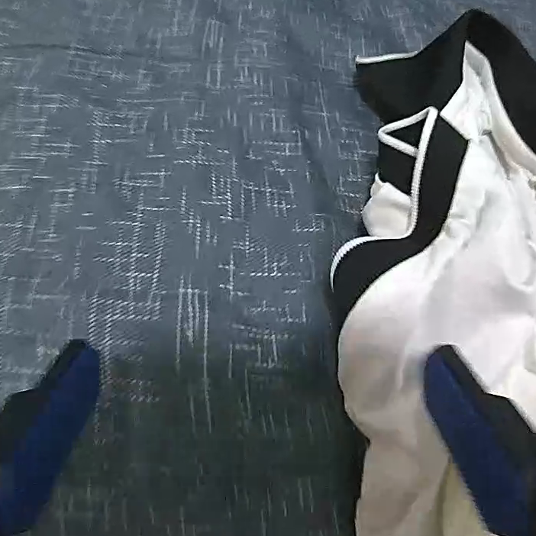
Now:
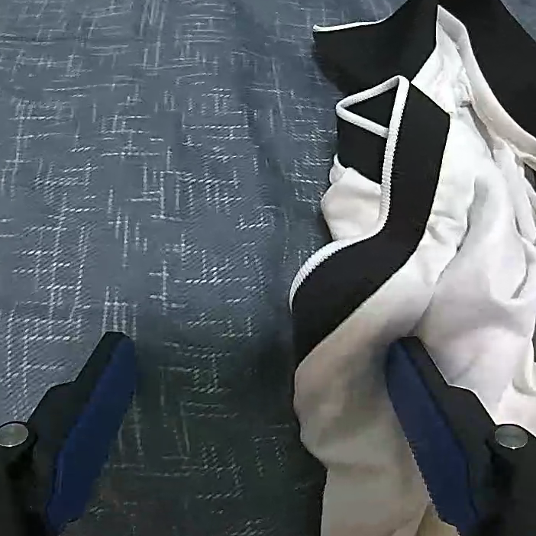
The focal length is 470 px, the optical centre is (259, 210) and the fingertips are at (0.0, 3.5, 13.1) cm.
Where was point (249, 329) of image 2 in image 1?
[304, 315]
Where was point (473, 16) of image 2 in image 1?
[495, 53]
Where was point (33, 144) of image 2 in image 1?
[111, 148]
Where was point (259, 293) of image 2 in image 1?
[312, 286]
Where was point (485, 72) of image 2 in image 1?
[504, 103]
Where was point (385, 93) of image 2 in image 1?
[418, 122]
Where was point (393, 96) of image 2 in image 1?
[423, 124]
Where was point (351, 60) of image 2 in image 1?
[388, 90]
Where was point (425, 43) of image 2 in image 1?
[453, 77]
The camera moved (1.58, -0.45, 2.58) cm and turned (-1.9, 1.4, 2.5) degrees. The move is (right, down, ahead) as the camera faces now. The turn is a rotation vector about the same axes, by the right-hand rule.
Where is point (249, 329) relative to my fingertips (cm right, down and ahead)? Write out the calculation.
In image 1: (304, 315)
Lens distortion: small
Corrected for the turn = (304, 315) rotated by (1.9, -1.4, -2.5) degrees = (296, 297)
Shift in x = 296 - 249 = 47 px
Pixels from centre = 296 - 259 = 37 px
Depth = (focal length · move right - pixels from centre · move ahead) / shift = (470 · 1.58 - 37 · 2.58) / 47 = (742.6 - 95.46) / 47 = 647.14 / 47 = 13.8 cm
Right of the camera = (x - centre x) · depth / focal length = (249 - 259) · 13.8 / 470 = -0.3 cm
Down from the camera = (y - centre y) · depth / focal length = (329 - 210) · 13.8 / 470 = 3.5 cm
Offset = (right, down, depth) - fingertips = (-0.3, 3.5, 13.8) - (0.0, 3.5, 13.1) = (-0.3, 0.0, 0.7) cm
Would closing now pinch that exact spot? maybe
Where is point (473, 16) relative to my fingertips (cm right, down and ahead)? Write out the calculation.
In image 1: (495, 53)
Lens distortion: too large to triangulate
Estimated depth ≈ 16.4 cm
Right of the camera ≈ 8.6 cm
Down from the camera ≈ -7.9 cm
Offset = (right, down, depth) - fingertips = (8.6, -7.9, 16.4) - (0.0, 3.5, 13.1) = (8.6, -11.4, 3.3) cm
Would closing now pinch that exact spot? no
